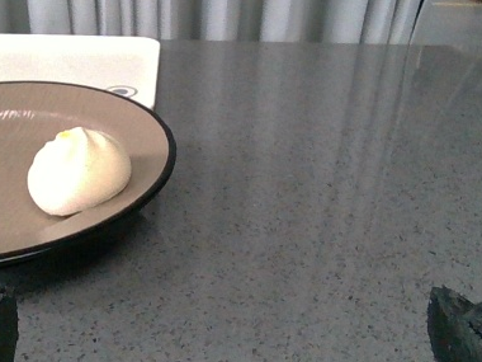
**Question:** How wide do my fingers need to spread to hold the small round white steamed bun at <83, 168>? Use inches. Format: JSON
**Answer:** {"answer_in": 2.2}

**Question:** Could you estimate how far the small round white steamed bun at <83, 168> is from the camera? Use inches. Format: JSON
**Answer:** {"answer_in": 10.2}

